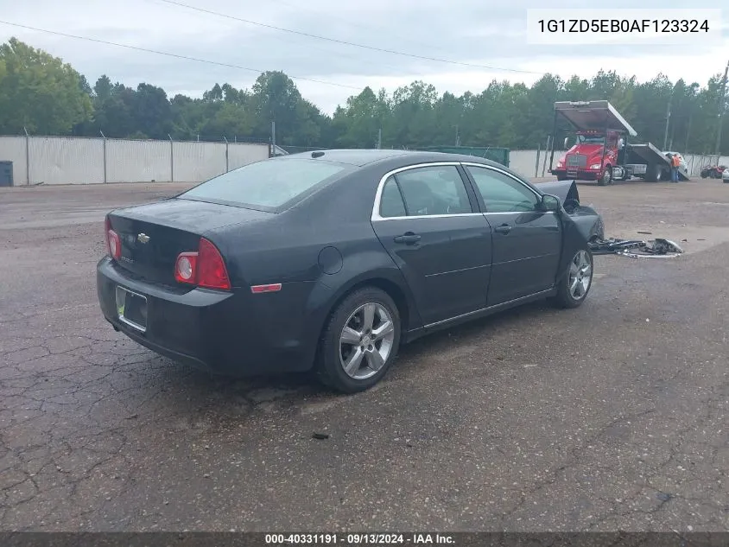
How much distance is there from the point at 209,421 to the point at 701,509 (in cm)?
260

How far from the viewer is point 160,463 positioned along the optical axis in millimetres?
3238

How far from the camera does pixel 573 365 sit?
4782 mm

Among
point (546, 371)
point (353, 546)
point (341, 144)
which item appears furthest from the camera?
point (341, 144)

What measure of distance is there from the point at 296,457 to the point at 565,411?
1.72 m

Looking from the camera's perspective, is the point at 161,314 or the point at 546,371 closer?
the point at 161,314

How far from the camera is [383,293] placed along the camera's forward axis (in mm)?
4238

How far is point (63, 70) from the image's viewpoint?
205ft

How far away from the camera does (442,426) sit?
12.2 feet

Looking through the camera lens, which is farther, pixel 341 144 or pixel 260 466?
pixel 341 144

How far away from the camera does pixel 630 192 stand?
2674 centimetres

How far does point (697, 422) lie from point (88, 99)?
73.9 metres

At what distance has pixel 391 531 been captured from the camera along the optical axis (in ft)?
9.00

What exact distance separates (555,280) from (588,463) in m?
2.90

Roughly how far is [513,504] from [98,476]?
6.56 feet

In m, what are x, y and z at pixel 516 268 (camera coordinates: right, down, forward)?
(1.29, -0.04, 5.36)

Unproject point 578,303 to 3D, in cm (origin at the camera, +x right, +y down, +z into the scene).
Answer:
(217, 31, 644)

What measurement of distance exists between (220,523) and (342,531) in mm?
534

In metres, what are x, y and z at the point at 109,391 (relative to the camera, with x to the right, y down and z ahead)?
(-1.65, 0.76, 4.10)

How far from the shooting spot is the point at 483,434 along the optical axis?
3.62 m

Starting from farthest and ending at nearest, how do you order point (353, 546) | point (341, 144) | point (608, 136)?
point (341, 144), point (608, 136), point (353, 546)

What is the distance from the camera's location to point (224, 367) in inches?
142

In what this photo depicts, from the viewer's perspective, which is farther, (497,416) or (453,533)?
(497,416)
